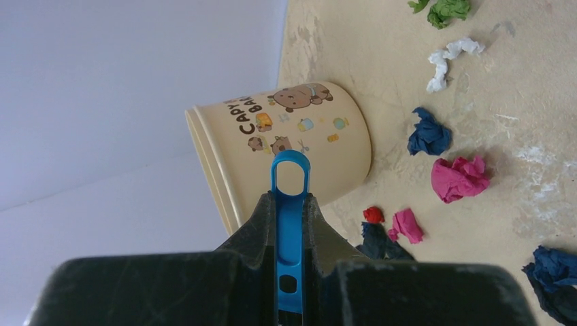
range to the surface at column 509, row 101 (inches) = 10.1
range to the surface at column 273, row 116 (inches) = 16.1
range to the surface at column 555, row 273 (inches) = 9.9
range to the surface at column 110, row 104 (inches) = 24.6
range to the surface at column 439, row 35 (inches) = 11.6
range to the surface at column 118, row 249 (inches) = 29.9
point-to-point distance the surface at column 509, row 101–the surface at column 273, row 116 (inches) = 10.5
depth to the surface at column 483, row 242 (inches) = 13.1
